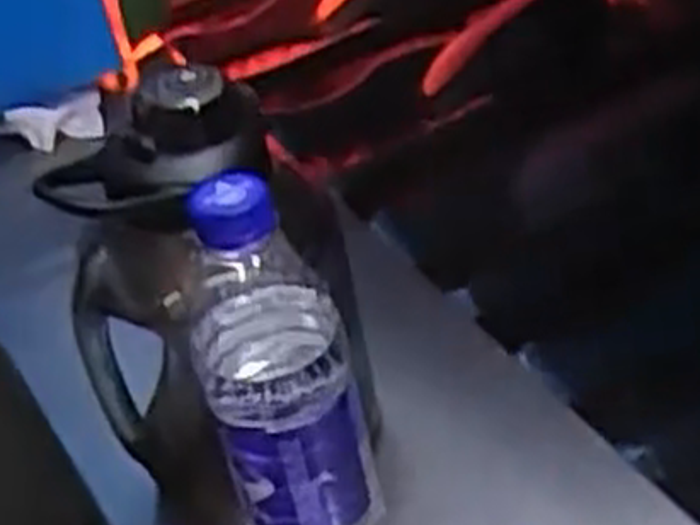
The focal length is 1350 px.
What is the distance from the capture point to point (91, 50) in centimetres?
149.8

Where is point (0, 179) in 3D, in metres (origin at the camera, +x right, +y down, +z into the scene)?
(-0.277, -0.066, 1.115)

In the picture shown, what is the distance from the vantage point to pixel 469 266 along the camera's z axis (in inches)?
38.38

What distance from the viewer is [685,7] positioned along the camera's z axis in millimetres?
966

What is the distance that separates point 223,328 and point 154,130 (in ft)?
0.355

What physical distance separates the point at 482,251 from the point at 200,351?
1.358ft

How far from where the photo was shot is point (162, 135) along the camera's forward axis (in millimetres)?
634

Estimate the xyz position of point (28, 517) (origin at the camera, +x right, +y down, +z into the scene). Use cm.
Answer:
(-29.4, 23.5, 127.5)

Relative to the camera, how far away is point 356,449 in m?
0.604

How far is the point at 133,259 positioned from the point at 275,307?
129 millimetres

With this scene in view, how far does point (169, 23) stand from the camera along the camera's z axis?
1.415 meters

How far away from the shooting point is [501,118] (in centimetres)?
112.8

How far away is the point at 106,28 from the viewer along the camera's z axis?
1.442 metres

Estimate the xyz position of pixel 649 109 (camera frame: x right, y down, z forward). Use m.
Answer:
(0.213, -0.109, 0.944)

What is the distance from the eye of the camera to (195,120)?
62.1 centimetres

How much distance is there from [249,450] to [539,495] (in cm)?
17.7
